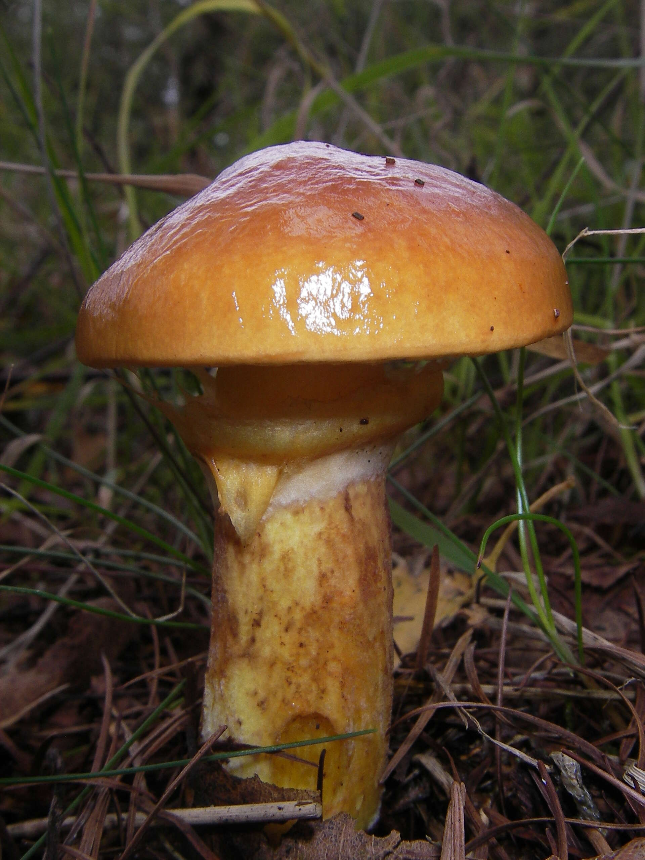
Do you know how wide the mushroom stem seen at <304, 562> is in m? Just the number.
0.025
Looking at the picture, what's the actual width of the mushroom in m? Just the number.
0.065
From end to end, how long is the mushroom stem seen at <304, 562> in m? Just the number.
0.065
